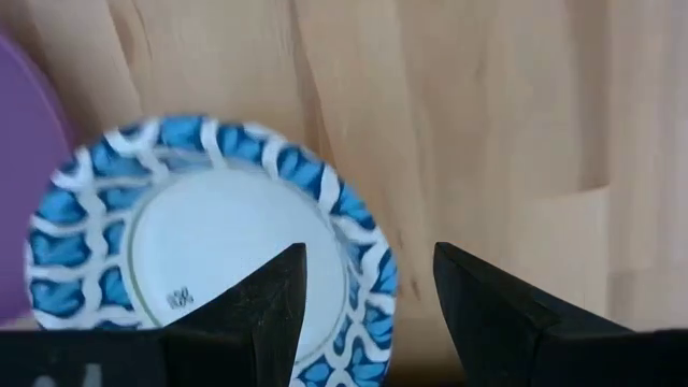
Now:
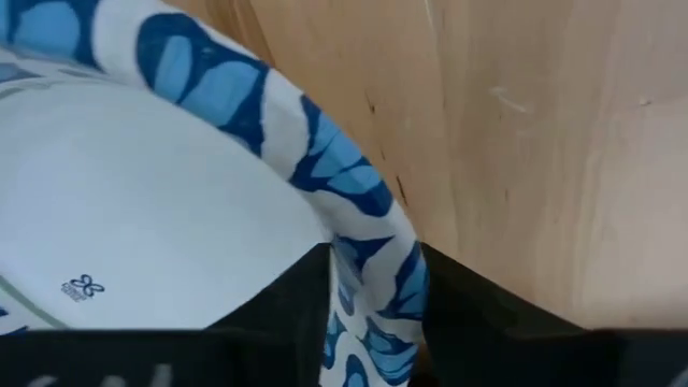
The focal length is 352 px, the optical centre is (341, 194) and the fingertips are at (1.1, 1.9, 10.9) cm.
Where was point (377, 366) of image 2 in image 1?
[372, 336]
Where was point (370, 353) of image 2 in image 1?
[367, 329]
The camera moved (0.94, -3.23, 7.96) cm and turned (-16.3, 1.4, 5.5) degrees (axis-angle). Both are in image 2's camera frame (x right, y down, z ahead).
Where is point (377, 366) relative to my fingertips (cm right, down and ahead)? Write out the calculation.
Same point in image 1: (372, 336)
Lens distortion: small
Without the rotation = (372, 336) rotated by (16.3, -1.4, -5.5) degrees = (369, 226)
Shift in y = 226 - 366 = -140 px
Pixels from centre = 226 - 194 = 32 px
Depth = (focal length × move down - pixels from centre × move ahead) / shift = (352 × (-3.23) - 32 × 7.96) / (-140) = (-1136.96 - 254.72) / (-140) = -1391.68 / (-140) = 9.9 cm
Right of the camera = (x - centre x) × depth / focal length = (377 - 341) × 9.9 / 352 = 1.0 cm
Down from the camera = (y - centre y) × depth / focal length = (366 - 194) × 9.9 / 352 = 4.8 cm
Offset = (right, down, depth) - fingertips = (1.0, 4.8, 9.9) - (1.1, 1.9, 10.9) = (-0.1, 2.9, -1.0) cm
Would the fingertips close on that exact spot? no
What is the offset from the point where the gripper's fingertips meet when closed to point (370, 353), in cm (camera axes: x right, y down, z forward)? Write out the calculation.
Same point in image 1: (367, 329)
Lens distortion: small
Without the rotation = (367, 329) rotated by (16.3, -1.4, -5.5) degrees = (364, 220)
Shift in y = 220 - 353 = -133 px
Pixels from centre = 220 - 194 = 26 px
Depth = (focal length × move down - pixels from centre × move ahead) / shift = (352 × (-3.23) - 26 × 7.96) / (-133) = (-1136.96 - 206.96) / (-133) = -1343.92 / (-133) = 10.1 cm
Right of the camera = (x - centre x) × depth / focal length = (370 - 341) × 10.1 / 352 = 0.8 cm
Down from the camera = (y - centre y) × depth / focal length = (353 - 194) × 10.1 / 352 = 4.6 cm
Offset = (right, down, depth) - fingertips = (0.8, 4.6, 10.1) - (1.1, 1.9, 10.9) = (-0.3, 2.7, -0.8) cm
Would the fingertips close on that exact spot? no
